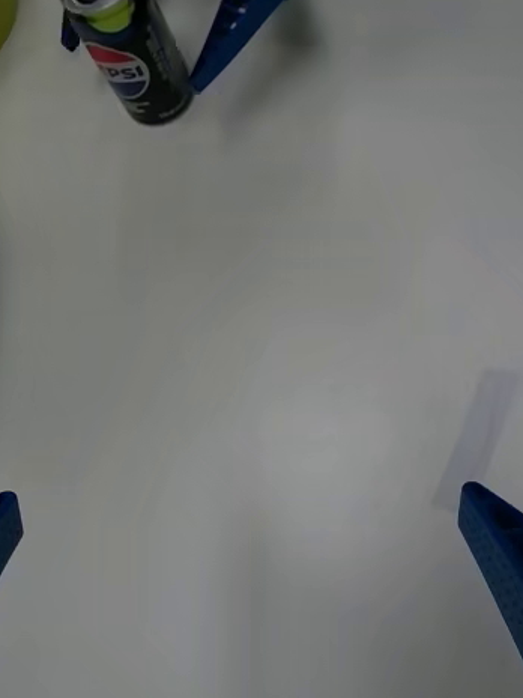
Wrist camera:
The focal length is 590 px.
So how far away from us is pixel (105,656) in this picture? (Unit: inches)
around 12.7 in
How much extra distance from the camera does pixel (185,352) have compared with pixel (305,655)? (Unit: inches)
around 2.6 in
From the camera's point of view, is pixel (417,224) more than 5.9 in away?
yep
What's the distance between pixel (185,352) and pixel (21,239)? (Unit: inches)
around 6.1 in
